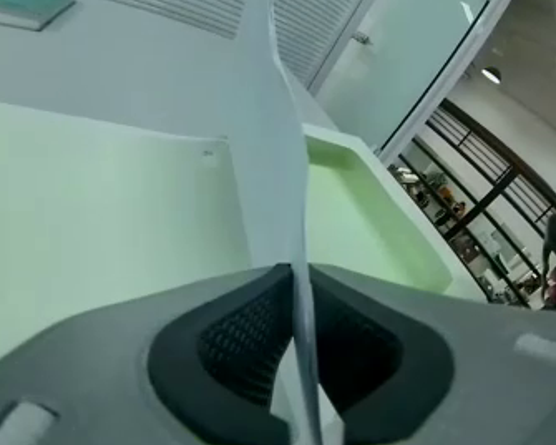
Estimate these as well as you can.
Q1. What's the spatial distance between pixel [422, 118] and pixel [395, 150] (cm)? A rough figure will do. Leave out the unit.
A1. 31

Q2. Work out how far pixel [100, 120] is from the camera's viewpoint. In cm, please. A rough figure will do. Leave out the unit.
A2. 25

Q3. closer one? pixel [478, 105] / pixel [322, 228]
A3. pixel [322, 228]

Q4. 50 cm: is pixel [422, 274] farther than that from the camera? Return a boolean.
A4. false

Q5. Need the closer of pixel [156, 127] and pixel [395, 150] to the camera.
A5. pixel [156, 127]

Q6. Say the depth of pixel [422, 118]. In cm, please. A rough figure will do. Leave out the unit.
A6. 150

